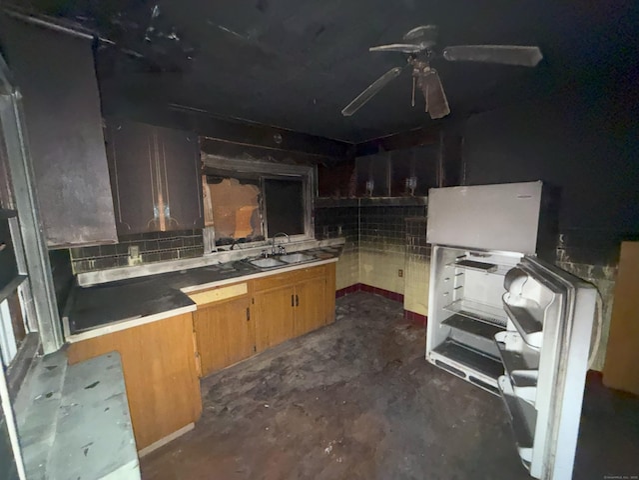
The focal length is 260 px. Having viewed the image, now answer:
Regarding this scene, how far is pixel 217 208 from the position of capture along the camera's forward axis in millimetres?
2873

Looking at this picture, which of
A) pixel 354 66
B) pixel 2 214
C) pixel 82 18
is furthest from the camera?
pixel 354 66

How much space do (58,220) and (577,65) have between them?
3055 millimetres

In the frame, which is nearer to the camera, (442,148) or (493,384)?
(493,384)

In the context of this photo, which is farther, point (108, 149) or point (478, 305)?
point (478, 305)

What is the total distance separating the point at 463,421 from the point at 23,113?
3.00 m

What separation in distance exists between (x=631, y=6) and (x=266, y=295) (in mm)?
2879

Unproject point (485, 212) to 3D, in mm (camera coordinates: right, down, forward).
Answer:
(1252, -207, 1983)

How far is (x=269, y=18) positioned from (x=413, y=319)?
3.27 metres

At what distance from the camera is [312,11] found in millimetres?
1157

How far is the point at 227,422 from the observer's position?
187cm

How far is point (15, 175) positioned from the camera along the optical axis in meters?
1.07

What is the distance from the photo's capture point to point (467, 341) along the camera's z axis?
254 cm

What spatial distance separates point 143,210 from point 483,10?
2.39m

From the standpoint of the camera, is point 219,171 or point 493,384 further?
point 219,171

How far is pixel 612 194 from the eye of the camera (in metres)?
2.03

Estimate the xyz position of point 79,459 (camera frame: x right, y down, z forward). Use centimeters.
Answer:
(-72, 66, 79)

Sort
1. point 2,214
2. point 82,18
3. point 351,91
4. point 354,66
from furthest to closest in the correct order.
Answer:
1. point 351,91
2. point 354,66
3. point 82,18
4. point 2,214

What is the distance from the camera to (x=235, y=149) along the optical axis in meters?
2.50

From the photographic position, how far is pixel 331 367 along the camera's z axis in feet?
8.14

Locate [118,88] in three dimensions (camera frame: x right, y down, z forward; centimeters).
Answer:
(-138, -104, 180)

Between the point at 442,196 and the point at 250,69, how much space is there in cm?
175

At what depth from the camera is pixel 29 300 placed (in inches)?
43.8
